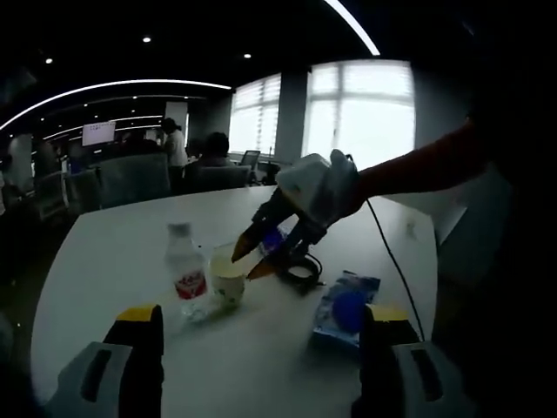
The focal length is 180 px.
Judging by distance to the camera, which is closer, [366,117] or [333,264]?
[333,264]

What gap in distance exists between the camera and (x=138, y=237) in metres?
0.51

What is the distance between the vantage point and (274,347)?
24.2 cm

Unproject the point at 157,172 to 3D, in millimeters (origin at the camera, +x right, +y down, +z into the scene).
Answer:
(-716, -316, 1008)

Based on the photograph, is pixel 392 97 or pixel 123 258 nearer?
pixel 123 258

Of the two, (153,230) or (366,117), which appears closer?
(153,230)

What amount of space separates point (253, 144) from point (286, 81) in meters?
1.70

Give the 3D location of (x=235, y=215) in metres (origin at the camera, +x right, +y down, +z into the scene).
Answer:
(-0.139, -0.026, 0.756)

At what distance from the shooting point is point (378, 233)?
678 mm

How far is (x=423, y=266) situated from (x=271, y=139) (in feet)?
12.38

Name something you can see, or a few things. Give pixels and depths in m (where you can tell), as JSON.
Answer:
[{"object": "cream paper cup", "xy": [228, 277], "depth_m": 0.285}, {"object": "blue-and-white packet", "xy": [341, 306], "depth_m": 0.311}, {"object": "thin cord", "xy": [394, 261]}, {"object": "white table", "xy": [104, 252]}, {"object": "clear water bottle", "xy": [185, 270]}, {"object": "coiled black cable", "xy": [300, 272]}]

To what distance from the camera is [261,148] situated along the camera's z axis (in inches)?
156.05

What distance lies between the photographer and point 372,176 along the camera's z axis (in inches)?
8.50

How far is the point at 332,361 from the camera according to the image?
213mm

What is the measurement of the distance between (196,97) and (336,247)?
20.432 ft

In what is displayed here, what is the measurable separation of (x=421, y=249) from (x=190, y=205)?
3.503 ft

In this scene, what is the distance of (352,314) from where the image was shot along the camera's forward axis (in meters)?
0.29

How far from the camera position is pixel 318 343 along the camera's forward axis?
0.816 ft
